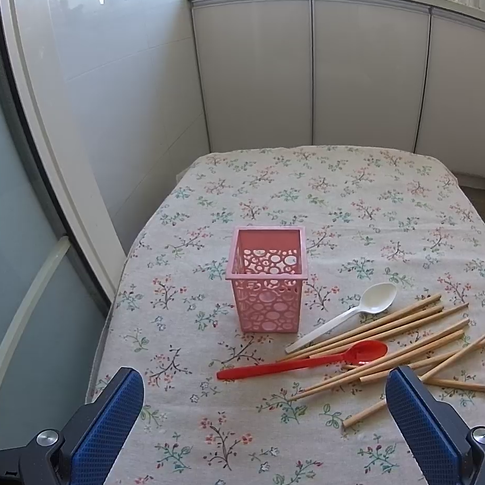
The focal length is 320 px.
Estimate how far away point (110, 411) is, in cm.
8.3
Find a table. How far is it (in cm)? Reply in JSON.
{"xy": [317, 184], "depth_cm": 59.5}
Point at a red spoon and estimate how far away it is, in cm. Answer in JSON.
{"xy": [306, 360], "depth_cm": 34.0}
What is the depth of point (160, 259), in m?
0.46
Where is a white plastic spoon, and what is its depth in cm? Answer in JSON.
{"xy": [347, 313], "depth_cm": 37.3}
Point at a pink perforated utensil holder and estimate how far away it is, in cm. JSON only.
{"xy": [268, 286], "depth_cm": 31.4}
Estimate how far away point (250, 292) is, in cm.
32.2
